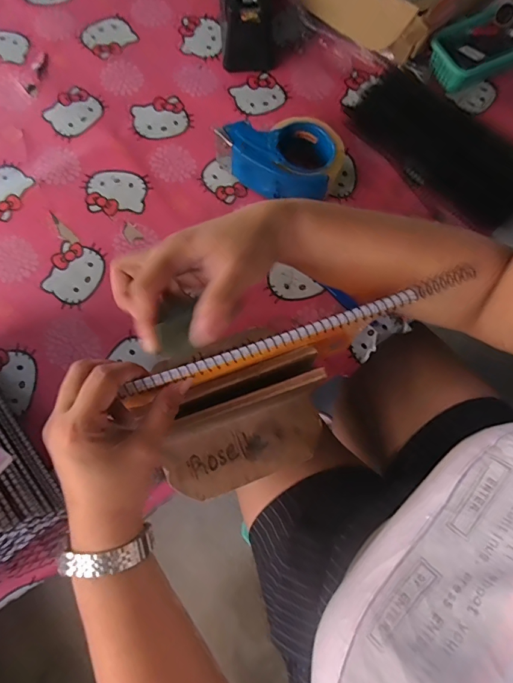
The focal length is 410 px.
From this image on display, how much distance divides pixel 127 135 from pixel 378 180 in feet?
1.21

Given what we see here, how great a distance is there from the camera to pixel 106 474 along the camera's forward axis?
261 millimetres

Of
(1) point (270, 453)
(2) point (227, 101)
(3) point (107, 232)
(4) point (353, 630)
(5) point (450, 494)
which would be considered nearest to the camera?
(4) point (353, 630)

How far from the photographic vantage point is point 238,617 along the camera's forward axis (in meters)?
1.07

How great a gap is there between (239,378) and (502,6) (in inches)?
27.23

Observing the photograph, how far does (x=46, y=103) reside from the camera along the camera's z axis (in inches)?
23.41

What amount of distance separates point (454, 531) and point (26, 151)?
0.68 meters

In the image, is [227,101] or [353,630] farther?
[227,101]

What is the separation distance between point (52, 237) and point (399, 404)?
0.53m

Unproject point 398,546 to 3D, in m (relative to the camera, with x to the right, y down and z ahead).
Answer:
(0.092, 0.133, 0.262)

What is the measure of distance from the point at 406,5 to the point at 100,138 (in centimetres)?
47.0

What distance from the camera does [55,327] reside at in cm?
51.0

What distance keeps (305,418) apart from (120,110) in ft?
1.70

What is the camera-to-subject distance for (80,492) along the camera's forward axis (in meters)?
0.26

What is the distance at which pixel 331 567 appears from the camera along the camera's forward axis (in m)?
0.41

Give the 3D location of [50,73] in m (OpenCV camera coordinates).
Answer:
(-0.310, -0.403, 0.609)

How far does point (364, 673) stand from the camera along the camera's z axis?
0.701 feet

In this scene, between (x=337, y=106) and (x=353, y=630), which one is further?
(x=337, y=106)

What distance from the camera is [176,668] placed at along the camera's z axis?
255 millimetres

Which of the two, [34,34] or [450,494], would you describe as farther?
[34,34]

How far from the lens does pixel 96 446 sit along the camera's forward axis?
257 millimetres

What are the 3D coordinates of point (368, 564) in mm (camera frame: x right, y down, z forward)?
(74, 148, 269)

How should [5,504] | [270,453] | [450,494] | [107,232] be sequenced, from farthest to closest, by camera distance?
[107,232]
[270,453]
[5,504]
[450,494]
